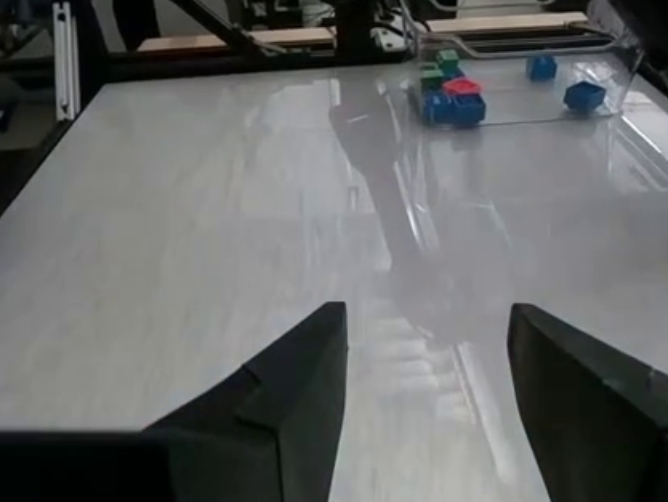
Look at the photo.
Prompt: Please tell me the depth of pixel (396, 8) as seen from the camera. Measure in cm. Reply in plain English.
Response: Relative to the camera, pixel (396, 8) sits at a depth of 71.2 cm.

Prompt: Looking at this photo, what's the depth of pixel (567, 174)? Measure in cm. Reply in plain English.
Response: The picture puts pixel (567, 174) at a depth of 48.9 cm.

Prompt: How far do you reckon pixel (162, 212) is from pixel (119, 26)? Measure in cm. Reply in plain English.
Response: In the real scene, pixel (162, 212) and pixel (119, 26) are separated by 42.5 cm, point to point.

